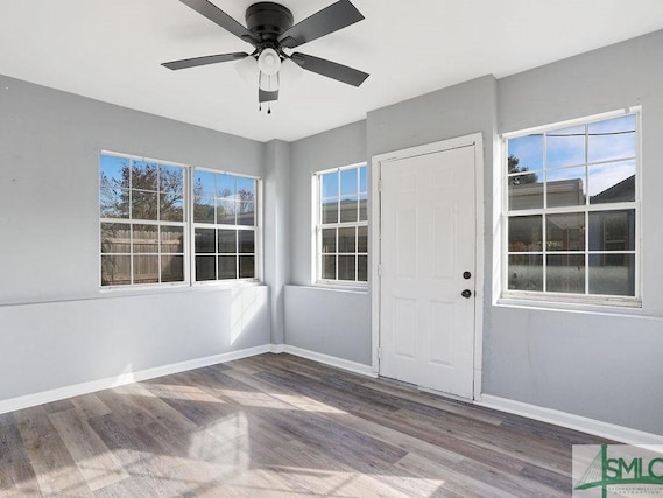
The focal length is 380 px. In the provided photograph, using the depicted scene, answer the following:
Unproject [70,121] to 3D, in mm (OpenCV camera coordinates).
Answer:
(-2446, -1190, 3559)

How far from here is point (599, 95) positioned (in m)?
2.88

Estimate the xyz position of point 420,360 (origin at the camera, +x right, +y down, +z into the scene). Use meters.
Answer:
(0.85, 1.08, 3.71)

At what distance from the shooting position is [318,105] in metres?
3.95

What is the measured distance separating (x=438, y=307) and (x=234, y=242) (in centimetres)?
274

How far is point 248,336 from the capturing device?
4892 millimetres

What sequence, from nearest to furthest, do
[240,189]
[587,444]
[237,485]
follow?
[237,485], [587,444], [240,189]

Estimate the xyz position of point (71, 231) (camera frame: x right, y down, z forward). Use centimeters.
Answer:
(-243, -16, 355)

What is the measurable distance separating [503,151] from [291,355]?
134 inches

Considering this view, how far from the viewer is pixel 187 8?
2.35 m

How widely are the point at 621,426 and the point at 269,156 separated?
451cm

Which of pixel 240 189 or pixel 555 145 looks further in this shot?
pixel 240 189

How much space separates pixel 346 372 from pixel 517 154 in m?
2.76

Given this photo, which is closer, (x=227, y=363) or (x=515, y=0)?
(x=515, y=0)

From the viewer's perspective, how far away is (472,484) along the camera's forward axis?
86.7 inches

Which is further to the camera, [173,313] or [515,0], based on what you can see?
[173,313]

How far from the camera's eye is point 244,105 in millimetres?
3921

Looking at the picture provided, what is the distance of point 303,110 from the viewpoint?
4070 millimetres

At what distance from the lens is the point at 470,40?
2.75 meters

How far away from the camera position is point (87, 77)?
324cm

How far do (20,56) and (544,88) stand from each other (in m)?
4.11

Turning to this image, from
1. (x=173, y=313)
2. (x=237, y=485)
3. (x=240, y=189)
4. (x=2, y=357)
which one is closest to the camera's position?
(x=237, y=485)

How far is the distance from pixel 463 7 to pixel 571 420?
117 inches
